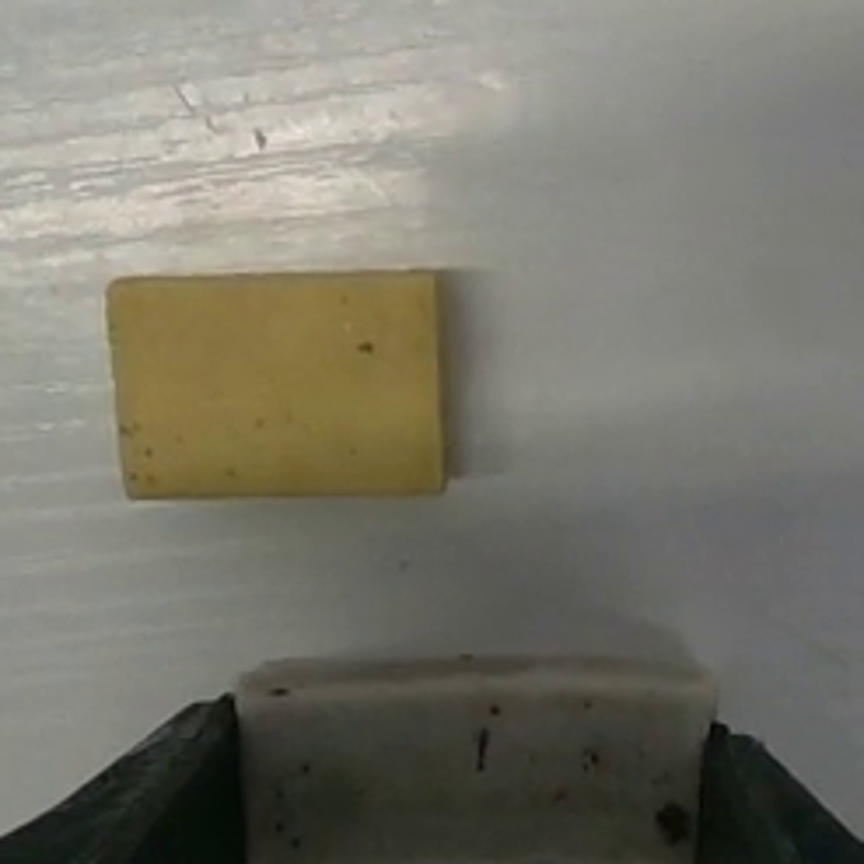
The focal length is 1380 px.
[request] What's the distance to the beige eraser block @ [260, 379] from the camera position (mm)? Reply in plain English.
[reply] From the lens, the beige eraser block @ [260, 379] is about 134 mm away.
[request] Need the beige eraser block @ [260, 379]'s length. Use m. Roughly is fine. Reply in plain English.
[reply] The maximum extent of the beige eraser block @ [260, 379] is roughly 0.03 m.
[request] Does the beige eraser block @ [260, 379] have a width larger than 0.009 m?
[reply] Yep.
